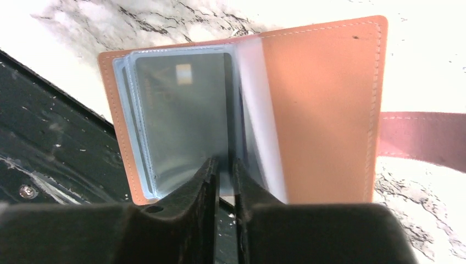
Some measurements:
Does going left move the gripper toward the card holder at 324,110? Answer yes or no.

No.

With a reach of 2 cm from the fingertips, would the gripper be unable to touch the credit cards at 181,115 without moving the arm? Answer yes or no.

Yes.

